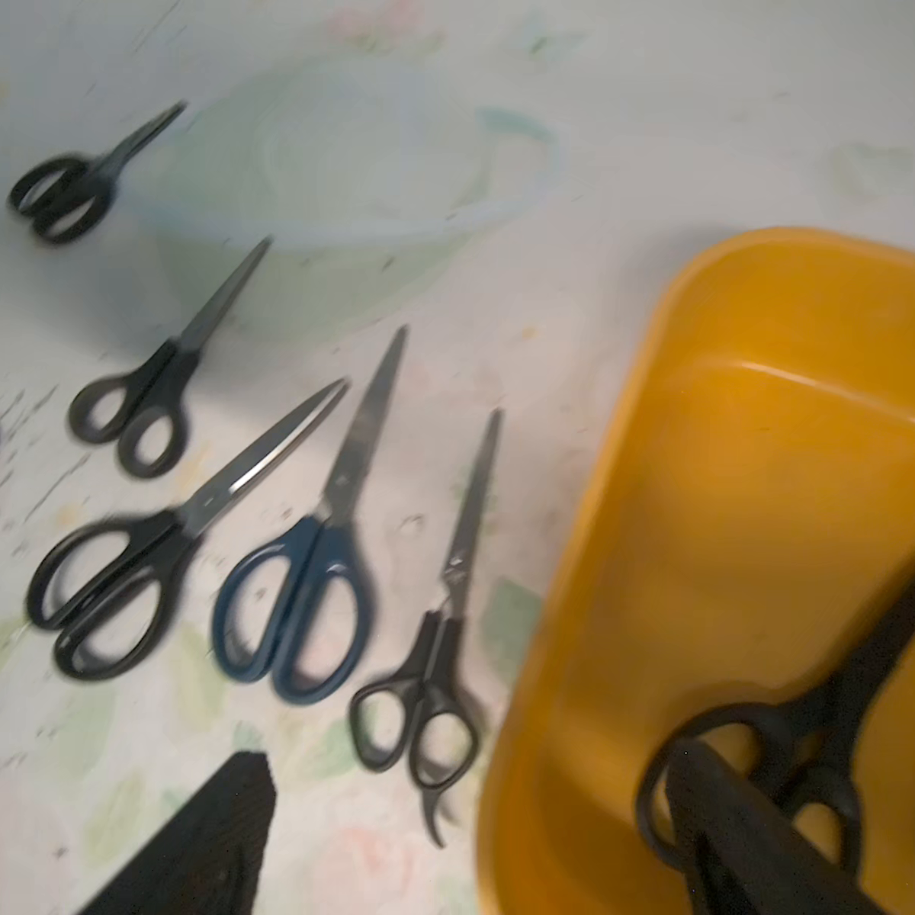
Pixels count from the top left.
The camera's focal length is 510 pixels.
Prompt: Distance, please: fingertips to the boxed black scissors at (858, 649). No need to be exact.
Response: The distance from the fingertips to the boxed black scissors at (858, 649) is 18 centimetres.

Prompt: Would you say the storage box at (748, 475) is less than 9.1 centimetres from the gripper's fingertips? Yes or no?
Response: no

